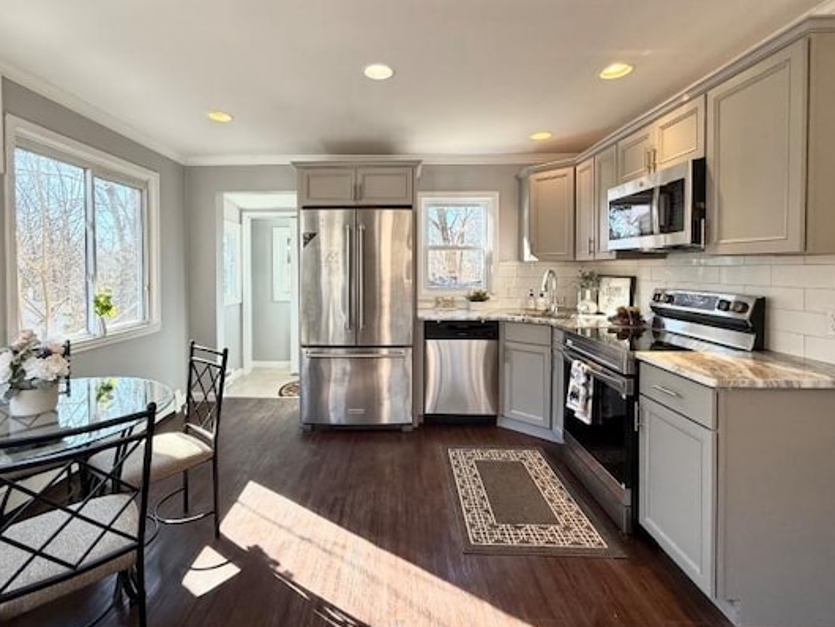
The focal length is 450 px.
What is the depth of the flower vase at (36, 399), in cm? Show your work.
Edge pixels: (8, 408), (59, 394)
Physical size: about 21.3 cm
Apparent size = sqrt((59 - 8)^2 + (408 - 394)^2) = 53 px
Depth = focal length * physical size / apparent size = 450 * 21.3 / 53 = 180.8 cm
